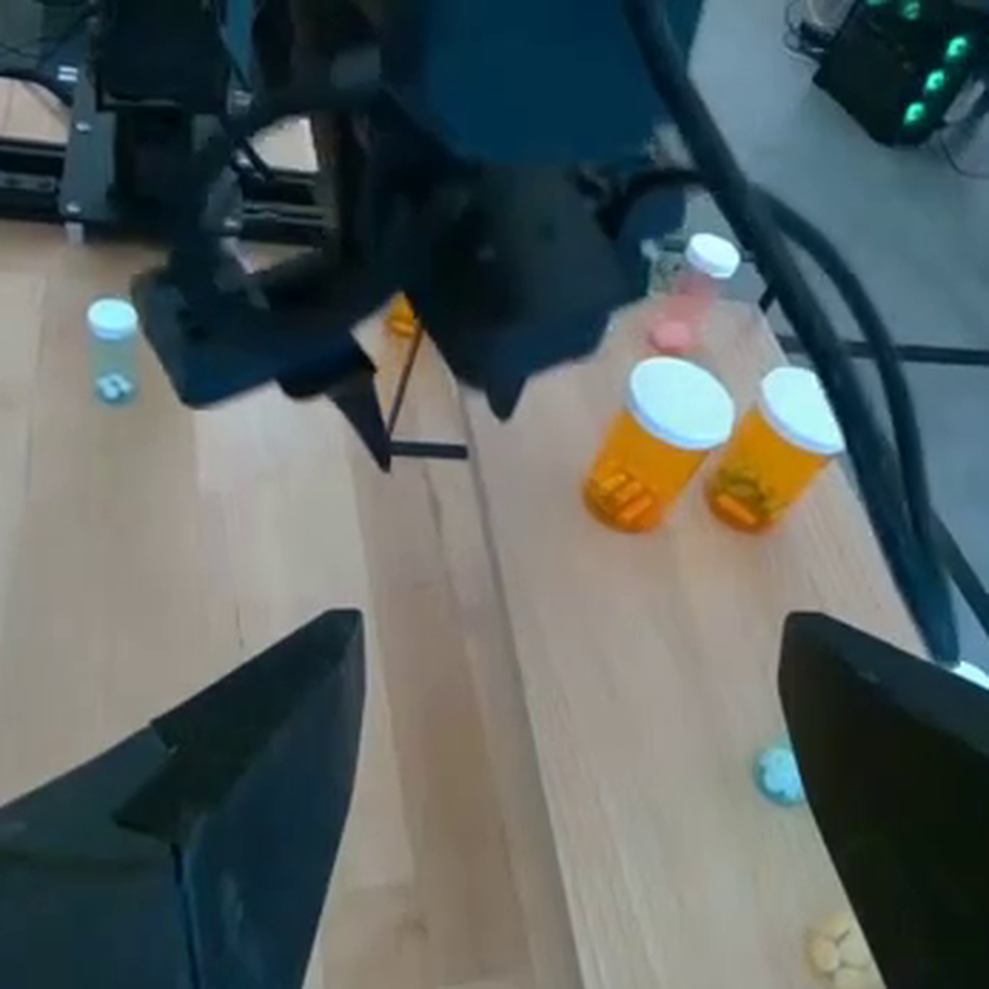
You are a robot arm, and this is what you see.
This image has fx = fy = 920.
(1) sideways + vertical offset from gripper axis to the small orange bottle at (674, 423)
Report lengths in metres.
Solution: 0.066 metres to the right, 0.042 metres down.
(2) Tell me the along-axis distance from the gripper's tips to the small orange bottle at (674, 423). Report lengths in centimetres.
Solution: Approx. 26.2 centimetres.
